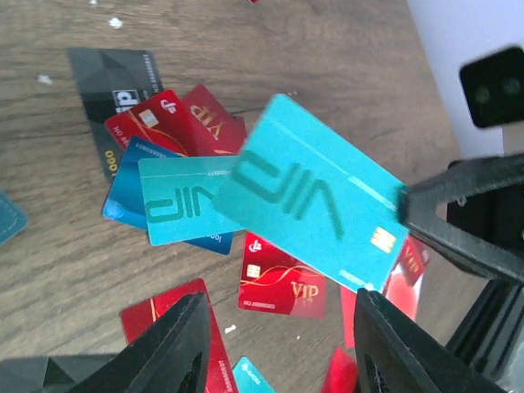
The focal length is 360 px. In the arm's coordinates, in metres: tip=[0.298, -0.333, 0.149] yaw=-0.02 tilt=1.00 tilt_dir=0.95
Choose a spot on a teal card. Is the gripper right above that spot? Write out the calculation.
Teal card: at (301, 188)
Where the gripper would land: (114, 311)
Gap right in the picture ≈ 0.030 m
Gap up in the picture ≈ 0.047 m
Picture right, in the arm's axes = (cos(yaw), sin(yaw)) = (cos(-0.02), sin(-0.02)) = (1.000, -0.020)
Picture up, in the arm's axes = (-sin(yaw), cos(yaw)) = (0.020, 1.000)
Move = gap right * picture right + gap up * picture up = 0.030 * (1.000, -0.020) + 0.047 * (0.020, 1.000) = (0.031, 0.046) m
Target = tip + move = (0.298, -0.333) + (0.031, 0.046) = (0.329, -0.287) m
Length of the move = sqrt(0.031^2 + 0.046^2) = 0.055 m
Lined up (within 0.02 m)? 0.055 >= 0.02, so no
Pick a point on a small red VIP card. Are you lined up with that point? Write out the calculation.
Small red VIP card: at (278, 284)
Where the gripper would land: (114, 311)
Gap right in the picture ≈ 0.115 m
Gap up in the picture ≈ 0.018 m
Picture right, in the arm's axes = (cos(yaw), sin(yaw)) = (cos(-0.02), sin(-0.02)) = (1.000, -0.020)
Picture up, in the arm's axes = (-sin(yaw), cos(yaw)) = (0.020, 1.000)
Move = gap right * picture right + gap up * picture up = 0.115 * (1.000, -0.020) + 0.018 * (0.020, 1.000) = (0.115, 0.016) m
Target = tip + move = (0.298, -0.333) + (0.115, 0.016) = (0.413, -0.317) m
Length of the move = sqrt(0.115^2 + 0.016^2) = 0.116 m
Lined up (within 0.02 m)? 0.116 >= 0.02, so no
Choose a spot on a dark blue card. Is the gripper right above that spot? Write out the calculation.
Dark blue card: at (125, 202)
Where the gripper would land: (114, 311)
Gap right in the picture ≈ -0.003 m
Gap up in the picture ≈ 0.060 m
Picture right, in the arm's axes = (cos(yaw), sin(yaw)) = (cos(-0.02), sin(-0.02)) = (1.000, -0.020)
Picture up, in the arm's axes = (-sin(yaw), cos(yaw)) = (0.020, 1.000)
Move = gap right * picture right + gap up * picture up = -0.003 * (1.000, -0.020) + 0.060 * (0.020, 1.000) = (-0.002, 0.060) m
Target = tip + move = (0.298, -0.333) + (-0.002, 0.060) = (0.296, -0.273) m
Length of the move = sqrt((-0.002)^2 + 0.060^2) = 0.060 m
Lined up (within 0.02 m)? 0.060 >= 0.02, so no
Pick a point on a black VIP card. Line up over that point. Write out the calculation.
Black VIP card: at (116, 79)
Where the gripper would land: (114, 311)
Gap right in the picture ≈ -0.019 m
Gap up in the picture ≈ 0.138 m
Picture right, in the arm's axes = (cos(yaw), sin(yaw)) = (cos(-0.02), sin(-0.02)) = (1.000, -0.020)
Picture up, in the arm's axes = (-sin(yaw), cos(yaw)) = (0.020, 1.000)
Move = gap right * picture right + gap up * picture up = -0.019 * (1.000, -0.020) + 0.138 * (0.020, 1.000) = (-0.016, 0.138) m
Target = tip + move = (0.298, -0.333) + (-0.016, 0.138) = (0.282, -0.195) m
Length of the move = sqrt((-0.016)^2 + 0.138^2) = 0.139 m
Already lined up (within 0.02 m)? 0.139 >= 0.02, so no
